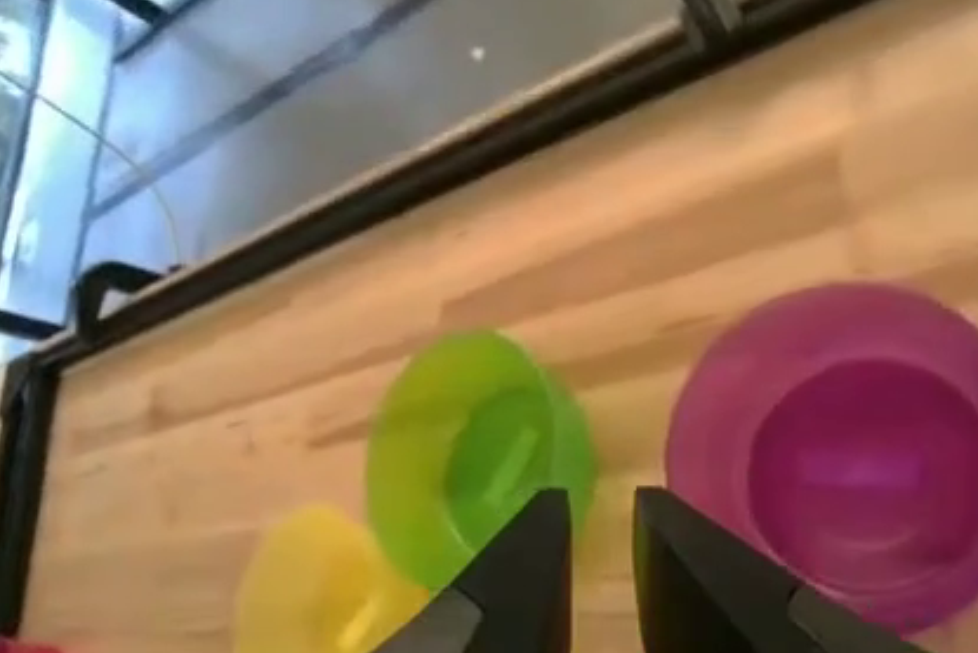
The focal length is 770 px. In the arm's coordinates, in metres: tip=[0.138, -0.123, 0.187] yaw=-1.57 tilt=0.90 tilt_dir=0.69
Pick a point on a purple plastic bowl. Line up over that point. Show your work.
Purple plastic bowl: pixel (849, 449)
Where the gripper would land: (943, 577)
Error right in the picture: about -0.027 m
Error up in the picture: about 0.049 m
Picture right, in the arm's axes = (cos(yaw), sin(yaw)) = (cos(-1.57), sin(-1.57)) = (0.001, -1.000)
Picture up, in the arm's axes = (-sin(yaw), cos(yaw)) = (1.000, 0.001)
Move = error right * picture right + error up * picture up = -0.027 * (0.001, -1.000) + 0.049 * (1.000, 0.001) = (0.049, 0.027) m
New position = tip + move = (0.138, -0.123) + (0.049, 0.027) = (0.187, -0.096) m
Length of the move = sqrt(0.049^2 + 0.027^2) = 0.056 m
Already lined up (within 0.02 m)? 0.056 >= 0.02, so no
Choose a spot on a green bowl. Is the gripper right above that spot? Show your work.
Green bowl: pixel (479, 437)
Where the gripper would land: (943, 577)
Error right in the picture: about -0.215 m
Error up in the picture: about 0.078 m
Picture right, in the arm's axes = (cos(yaw), sin(yaw)) = (cos(-1.57), sin(-1.57)) = (0.001, -1.000)
Picture up, in the arm's axes = (-sin(yaw), cos(yaw)) = (1.000, 0.001)
Move = error right * picture right + error up * picture up = -0.215 * (0.001, -1.000) + 0.078 * (1.000, 0.001) = (0.078, 0.215) m
New position = tip + move = (0.138, -0.123) + (0.078, 0.215) = (0.216, 0.092) m
Length of the move = sqrt(0.078^2 + 0.215^2) = 0.229 m
Lined up (within 0.02 m)? 0.229 >= 0.02, so no
